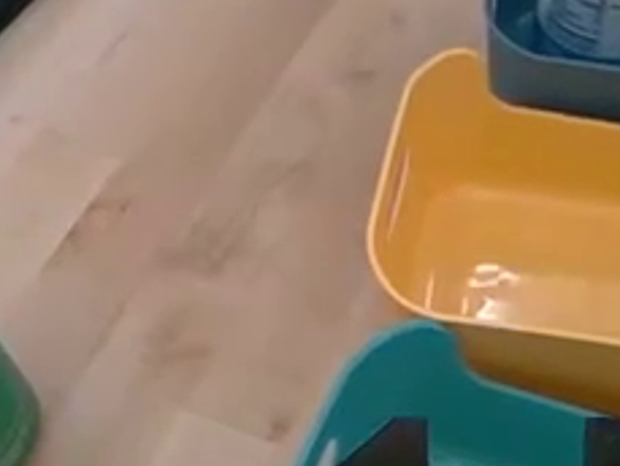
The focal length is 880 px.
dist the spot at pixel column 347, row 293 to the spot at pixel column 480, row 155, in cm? That's roughly 9.8 cm.
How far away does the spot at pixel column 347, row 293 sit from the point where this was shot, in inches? The spot at pixel column 347, row 293 sits about 16.4 in away.
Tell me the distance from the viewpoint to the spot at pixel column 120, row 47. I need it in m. Approximately 0.531 m.
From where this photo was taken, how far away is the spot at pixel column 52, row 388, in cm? That's 39.7 cm.
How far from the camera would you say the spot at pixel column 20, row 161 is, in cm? Close to 48.1 cm.
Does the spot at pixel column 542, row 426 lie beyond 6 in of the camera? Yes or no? yes
